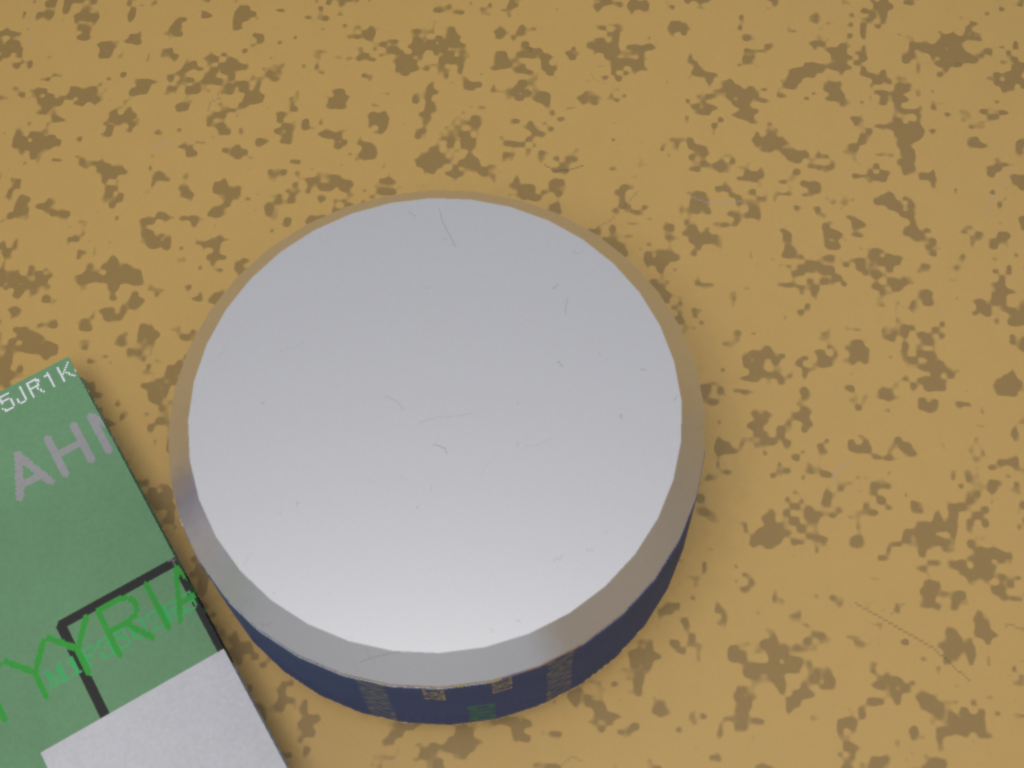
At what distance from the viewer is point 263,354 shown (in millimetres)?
246

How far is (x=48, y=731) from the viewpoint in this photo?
0.247m

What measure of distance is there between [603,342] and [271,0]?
0.121 m

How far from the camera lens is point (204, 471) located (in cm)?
23.8

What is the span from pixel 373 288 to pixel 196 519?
47 mm

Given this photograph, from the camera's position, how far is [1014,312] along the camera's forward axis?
0.286 m

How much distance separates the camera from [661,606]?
26.4 centimetres

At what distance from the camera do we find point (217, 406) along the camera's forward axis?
0.796ft

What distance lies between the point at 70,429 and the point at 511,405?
81mm

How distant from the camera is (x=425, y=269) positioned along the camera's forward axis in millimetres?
252

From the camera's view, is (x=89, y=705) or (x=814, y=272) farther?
(x=814, y=272)

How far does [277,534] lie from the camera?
234mm

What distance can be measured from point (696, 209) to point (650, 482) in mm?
78

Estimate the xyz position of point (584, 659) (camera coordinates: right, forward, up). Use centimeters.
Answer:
(1.1, 24.0, -4.3)

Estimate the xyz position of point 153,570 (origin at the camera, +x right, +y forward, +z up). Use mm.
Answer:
(-60, 258, -31)

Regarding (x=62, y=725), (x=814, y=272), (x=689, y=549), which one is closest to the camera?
(x=62, y=725)

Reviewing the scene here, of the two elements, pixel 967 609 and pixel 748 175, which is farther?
pixel 748 175
